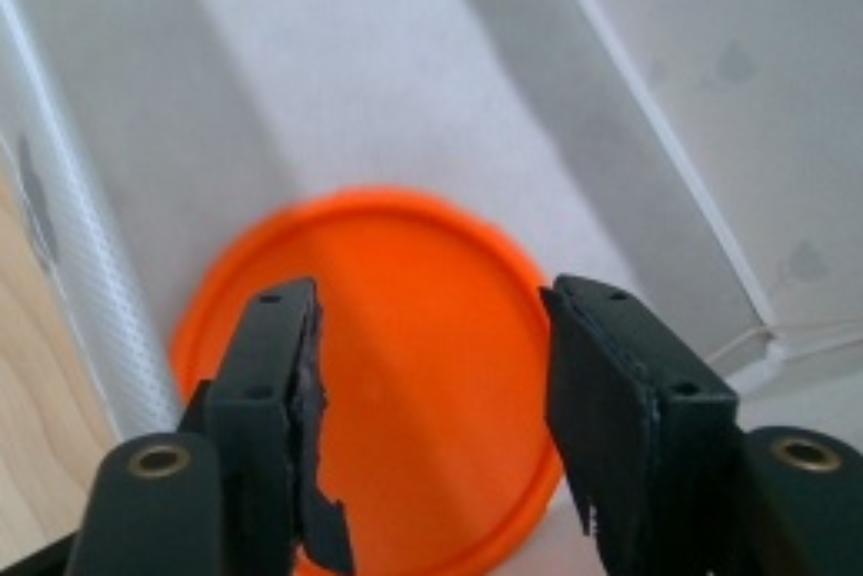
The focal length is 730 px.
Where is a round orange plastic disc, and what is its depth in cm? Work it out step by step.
Pixel: (441, 471)
Edges: (291, 209), (496, 564)
Size in the image = √((496 − 291)² + (564 − 209)²) = 410 px
True size ≈ 15.6 cm
Depth = focal length × true size / size in the image = 730 × 15.6 / 410 = 27.8 cm
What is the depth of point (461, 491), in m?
0.275
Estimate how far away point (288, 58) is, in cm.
32.4
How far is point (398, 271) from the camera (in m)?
0.296
